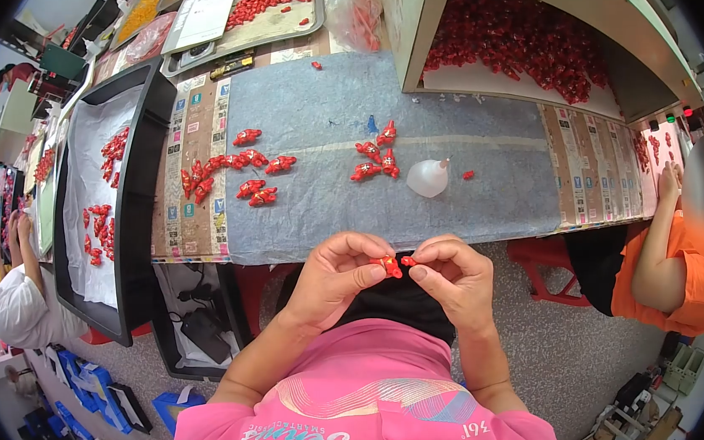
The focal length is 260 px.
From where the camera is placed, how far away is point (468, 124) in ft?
1.069

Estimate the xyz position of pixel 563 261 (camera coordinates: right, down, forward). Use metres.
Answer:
(0.700, 0.128, 0.635)

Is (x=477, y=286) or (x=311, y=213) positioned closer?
(x=477, y=286)

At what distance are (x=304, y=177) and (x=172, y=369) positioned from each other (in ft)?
2.274

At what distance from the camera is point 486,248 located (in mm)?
1018

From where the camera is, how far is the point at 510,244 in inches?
39.20

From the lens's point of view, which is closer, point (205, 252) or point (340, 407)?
point (340, 407)

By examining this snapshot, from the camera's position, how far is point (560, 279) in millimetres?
976

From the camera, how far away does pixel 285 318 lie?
261mm

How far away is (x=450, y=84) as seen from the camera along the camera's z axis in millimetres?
323

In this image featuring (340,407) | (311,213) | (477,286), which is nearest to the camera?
(340,407)

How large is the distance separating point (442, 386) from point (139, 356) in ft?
6.028

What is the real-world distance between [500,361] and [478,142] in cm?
31.9

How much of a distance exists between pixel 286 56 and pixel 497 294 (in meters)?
1.161

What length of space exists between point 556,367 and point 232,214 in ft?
5.616

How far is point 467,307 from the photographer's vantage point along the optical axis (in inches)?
9.04

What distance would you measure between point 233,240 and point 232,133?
6.15 inches

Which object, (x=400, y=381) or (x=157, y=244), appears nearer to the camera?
(x=400, y=381)

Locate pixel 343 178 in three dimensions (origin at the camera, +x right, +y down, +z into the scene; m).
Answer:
(-0.011, -0.053, 0.330)

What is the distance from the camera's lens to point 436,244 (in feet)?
0.773

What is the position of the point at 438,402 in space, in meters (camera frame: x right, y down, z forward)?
(0.093, 0.190, 0.212)

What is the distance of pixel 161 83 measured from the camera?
28.4 centimetres

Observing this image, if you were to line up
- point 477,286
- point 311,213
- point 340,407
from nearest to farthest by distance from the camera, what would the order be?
1. point 340,407
2. point 477,286
3. point 311,213
